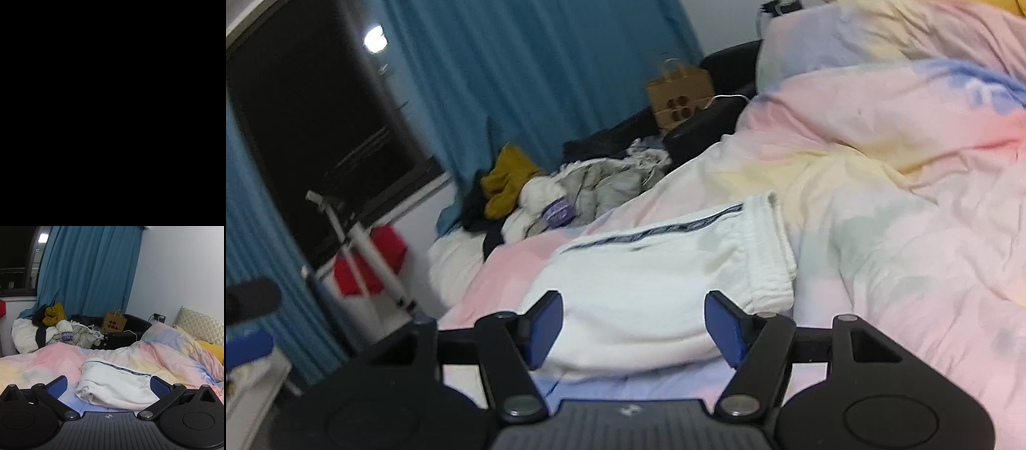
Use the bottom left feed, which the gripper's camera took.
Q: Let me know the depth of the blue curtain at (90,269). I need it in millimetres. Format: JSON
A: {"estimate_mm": 1691}
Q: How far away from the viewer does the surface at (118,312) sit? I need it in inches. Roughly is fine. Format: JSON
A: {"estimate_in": 76}
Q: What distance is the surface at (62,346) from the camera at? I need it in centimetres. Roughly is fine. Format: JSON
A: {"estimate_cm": 72}
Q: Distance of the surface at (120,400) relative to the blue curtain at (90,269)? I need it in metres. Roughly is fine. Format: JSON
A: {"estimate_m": 1.79}
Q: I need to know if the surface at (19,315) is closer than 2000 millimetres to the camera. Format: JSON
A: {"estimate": true}
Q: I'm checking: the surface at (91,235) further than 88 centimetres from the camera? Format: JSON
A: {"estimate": true}
